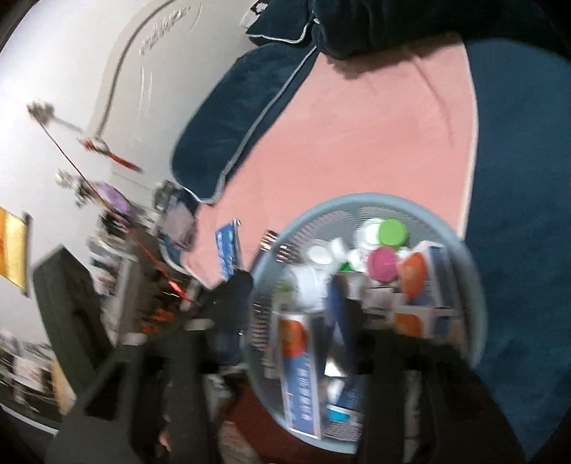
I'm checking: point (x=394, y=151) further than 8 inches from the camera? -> Yep
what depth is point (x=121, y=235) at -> 28.2 inches
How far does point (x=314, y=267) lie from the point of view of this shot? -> 9.9 inches
